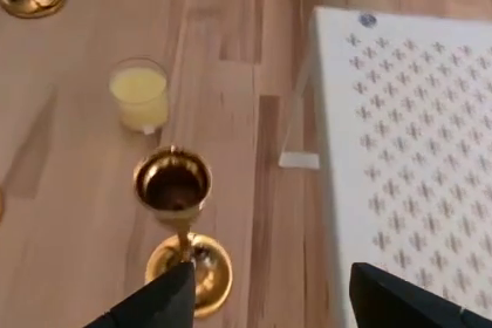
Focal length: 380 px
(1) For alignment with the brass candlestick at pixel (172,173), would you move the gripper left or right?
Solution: left
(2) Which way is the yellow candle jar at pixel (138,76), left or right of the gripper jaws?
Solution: left
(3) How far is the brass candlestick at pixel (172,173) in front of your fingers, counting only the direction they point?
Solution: 6.3 cm
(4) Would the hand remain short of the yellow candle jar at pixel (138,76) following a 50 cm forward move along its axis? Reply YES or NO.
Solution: NO
